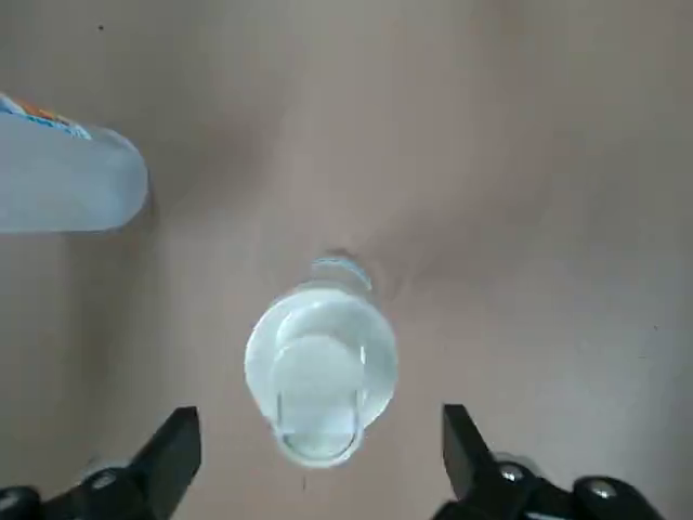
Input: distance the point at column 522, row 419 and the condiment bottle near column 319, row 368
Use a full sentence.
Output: The straight-line distance between the point at column 522, row 419 and the condiment bottle near column 319, row 368 is 30.9cm.
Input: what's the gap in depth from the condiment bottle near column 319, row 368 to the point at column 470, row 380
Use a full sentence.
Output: Relative to the camera, the point at column 470, row 380 is deeper than the condiment bottle near column 319, row 368 by 22.6cm.
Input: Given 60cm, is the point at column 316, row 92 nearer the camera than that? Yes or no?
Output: Yes
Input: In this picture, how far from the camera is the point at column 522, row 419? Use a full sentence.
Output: Relative to the camera, the point at column 522, row 419 sits at a depth of 39.3cm.
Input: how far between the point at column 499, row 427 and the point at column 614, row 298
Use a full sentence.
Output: The direct distance between the point at column 499, row 427 and the point at column 614, row 298 works out to 15.9cm.
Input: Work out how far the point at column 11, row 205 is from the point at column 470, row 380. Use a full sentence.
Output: The point at column 470, row 380 lies at a distance from the point at column 11, row 205 of about 36.7cm.
